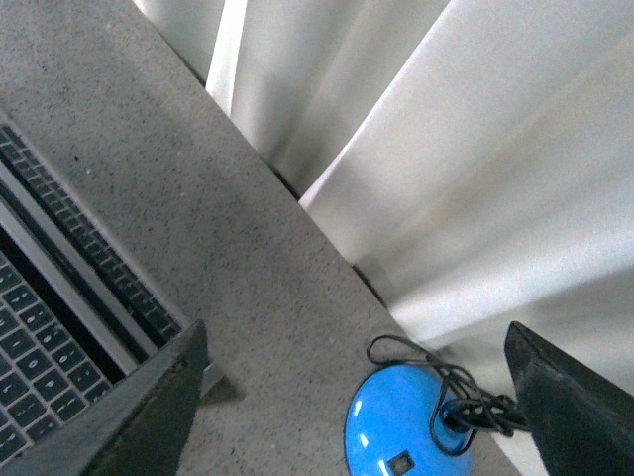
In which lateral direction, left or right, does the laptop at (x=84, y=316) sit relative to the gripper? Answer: left
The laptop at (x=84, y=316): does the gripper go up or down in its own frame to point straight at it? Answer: down
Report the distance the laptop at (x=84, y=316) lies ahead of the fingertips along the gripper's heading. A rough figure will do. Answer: ~16 centimeters
